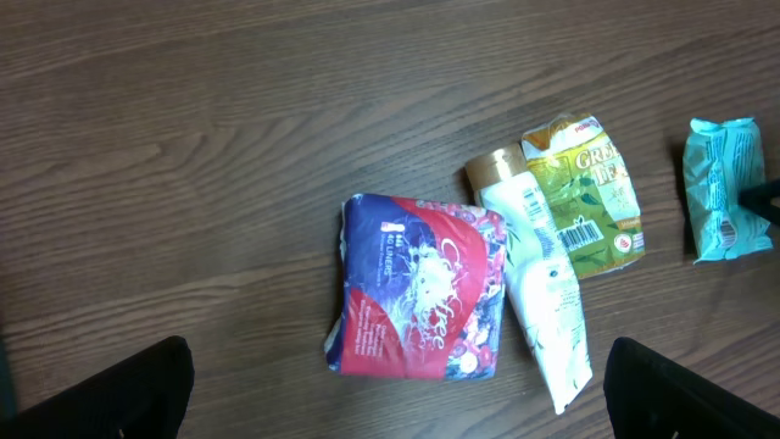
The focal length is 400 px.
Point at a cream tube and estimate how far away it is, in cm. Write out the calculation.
Position in the image: (540, 276)
Opposite edges: (496, 150), (578, 391)
Apparent size = √((578 - 496)² + (391 - 150)²) = 255 px
Actual size ≈ 20.2 cm
Distance from the camera = focal length · actual size / apparent size = 400 · 20.2 / 255 = 31.7 cm
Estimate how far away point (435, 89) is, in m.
0.36
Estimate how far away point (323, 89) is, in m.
0.36
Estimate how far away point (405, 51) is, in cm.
36.7
